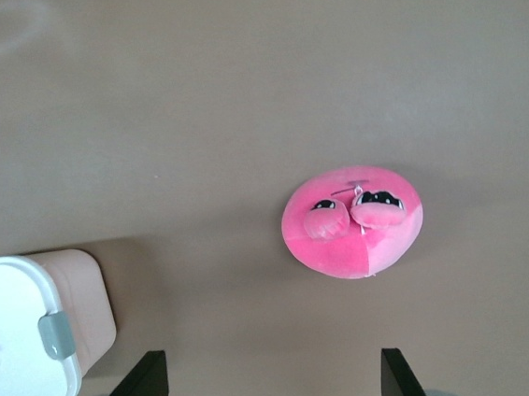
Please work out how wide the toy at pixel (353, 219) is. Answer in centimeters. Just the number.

18.3

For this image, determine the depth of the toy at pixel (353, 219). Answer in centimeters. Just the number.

40.7

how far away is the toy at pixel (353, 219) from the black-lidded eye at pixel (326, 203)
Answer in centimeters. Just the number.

3.6

